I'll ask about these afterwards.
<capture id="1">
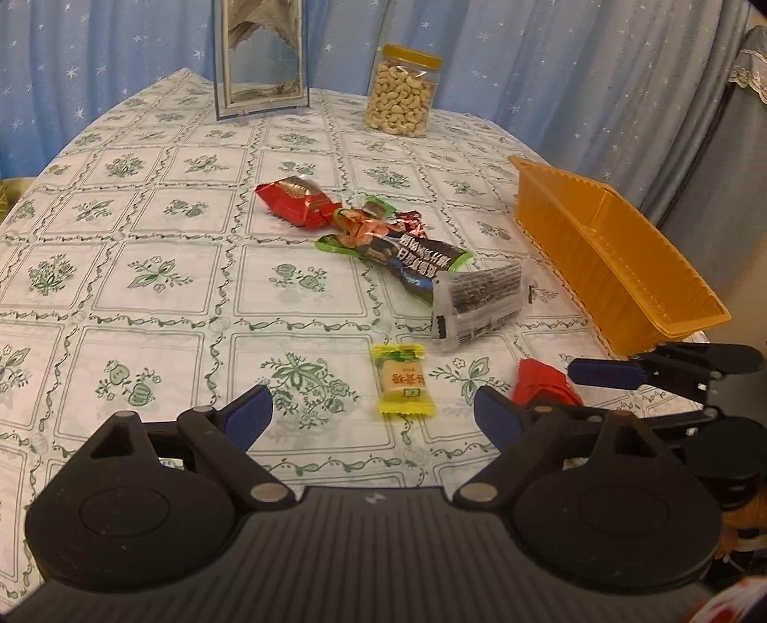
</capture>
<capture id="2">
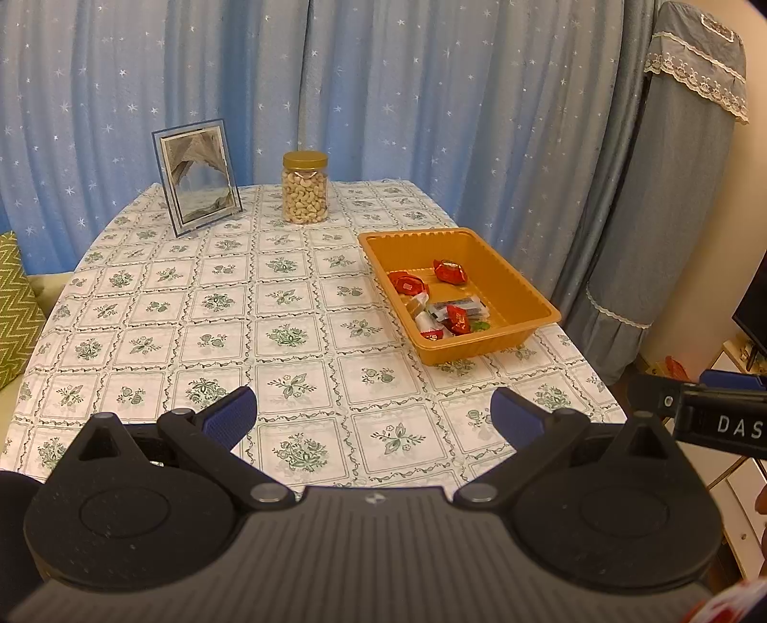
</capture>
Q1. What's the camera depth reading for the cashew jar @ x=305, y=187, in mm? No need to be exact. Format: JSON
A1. {"estimate_mm": 685}

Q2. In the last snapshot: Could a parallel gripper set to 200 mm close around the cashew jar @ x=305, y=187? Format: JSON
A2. {"estimate": true}

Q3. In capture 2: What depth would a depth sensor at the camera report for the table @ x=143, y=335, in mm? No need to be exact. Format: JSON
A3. {"estimate_mm": 423}

